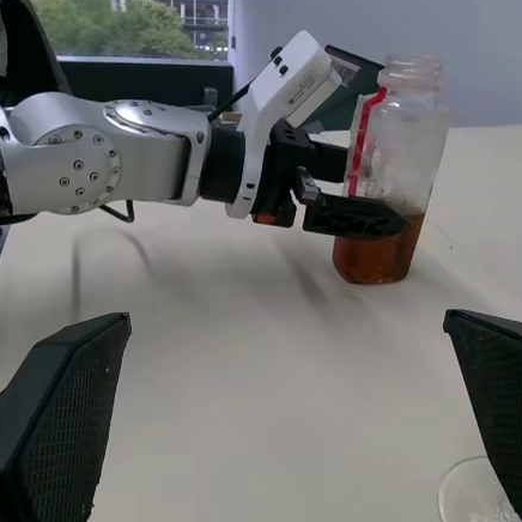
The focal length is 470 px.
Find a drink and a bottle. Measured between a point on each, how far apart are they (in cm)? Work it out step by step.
Drink: pixel (363, 261), depth: about 37.2 cm
Bottle: pixel (400, 133), depth: about 32.3 cm
Difference in the image plane: about 8.7 cm
Depth difference = 37.2 - 32.3 = 4.9 cm
Distance = sqrt(difference in the image plane^2 + depth difference^2) = sqrt(8.7^2 + 4.9^2) = 10.0 cm
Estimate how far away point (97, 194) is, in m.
0.297
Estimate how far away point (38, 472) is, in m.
0.061
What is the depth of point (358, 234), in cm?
34.5
